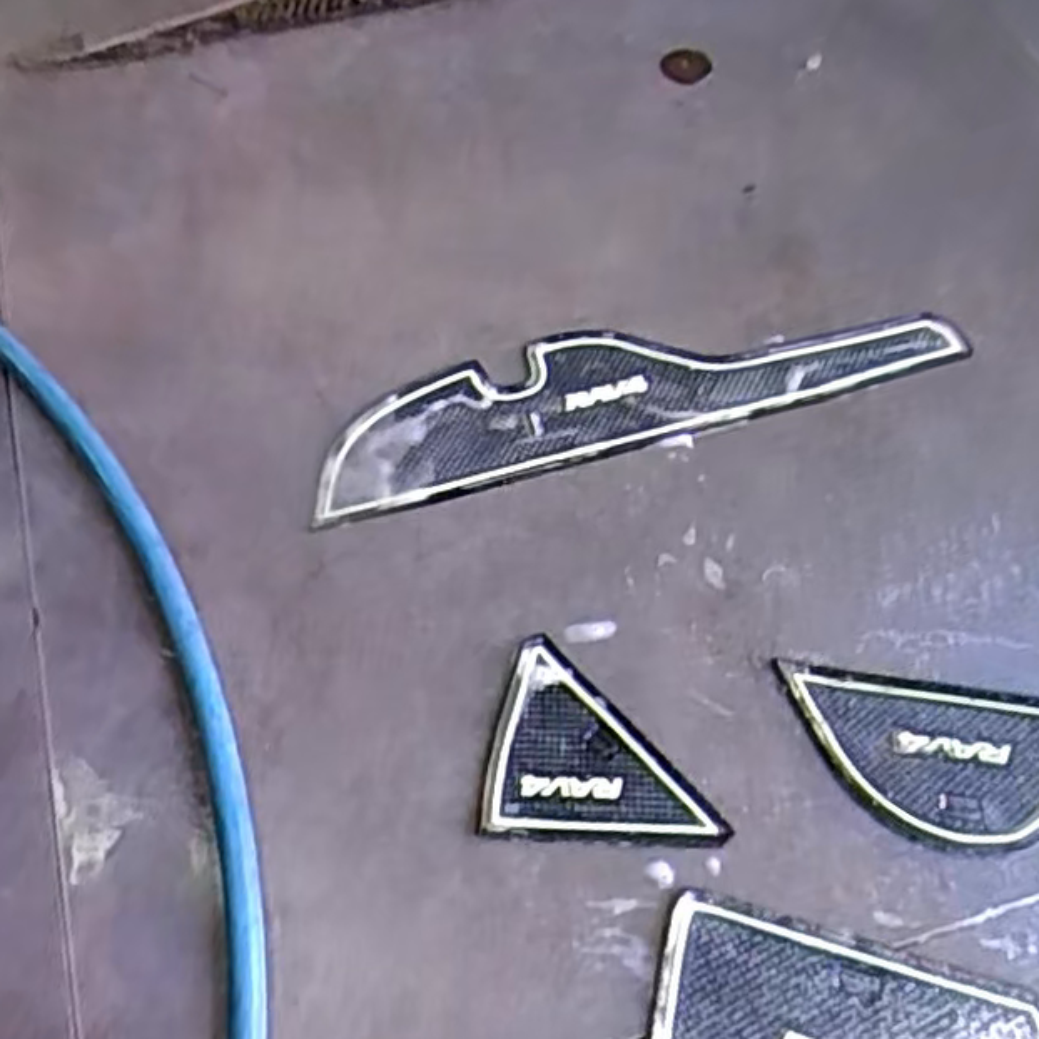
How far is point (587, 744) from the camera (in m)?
0.43
